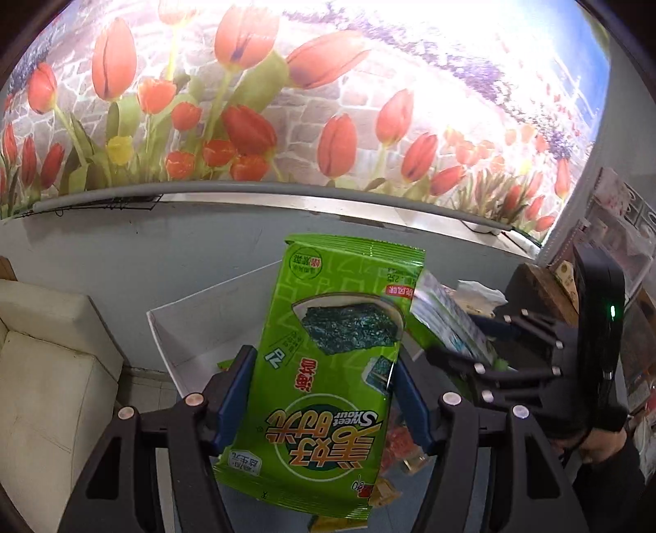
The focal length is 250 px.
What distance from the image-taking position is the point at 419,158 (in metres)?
0.366

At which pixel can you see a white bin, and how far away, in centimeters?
(185, 327), 26.1 centimeters

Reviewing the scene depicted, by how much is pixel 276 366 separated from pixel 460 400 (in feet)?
0.270

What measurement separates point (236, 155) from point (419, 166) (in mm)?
295

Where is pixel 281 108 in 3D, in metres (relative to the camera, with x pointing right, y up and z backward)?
(-0.056, 0.231, -0.273)

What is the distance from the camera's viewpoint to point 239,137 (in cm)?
28.9

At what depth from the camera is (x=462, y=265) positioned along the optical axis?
0.563 m

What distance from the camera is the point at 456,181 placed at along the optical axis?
0.411m

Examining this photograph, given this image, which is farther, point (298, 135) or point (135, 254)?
point (135, 254)

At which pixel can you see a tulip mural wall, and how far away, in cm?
[286, 102], 26.8 cm

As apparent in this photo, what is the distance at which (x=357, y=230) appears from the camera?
0.460m

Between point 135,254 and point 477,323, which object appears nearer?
point 477,323

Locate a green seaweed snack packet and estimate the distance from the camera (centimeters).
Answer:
(329, 353), 11.5 centimeters

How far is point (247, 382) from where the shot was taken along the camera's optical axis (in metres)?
0.107

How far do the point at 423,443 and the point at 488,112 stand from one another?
1.652 ft

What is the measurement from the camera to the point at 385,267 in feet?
0.416

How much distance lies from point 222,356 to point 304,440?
0.842 feet

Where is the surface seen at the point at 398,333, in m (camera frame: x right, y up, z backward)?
(0.036, -0.024, -0.115)

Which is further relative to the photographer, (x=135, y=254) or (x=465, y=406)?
(x=135, y=254)

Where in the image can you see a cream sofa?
(49, 370)

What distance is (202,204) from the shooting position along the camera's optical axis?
14.92 inches
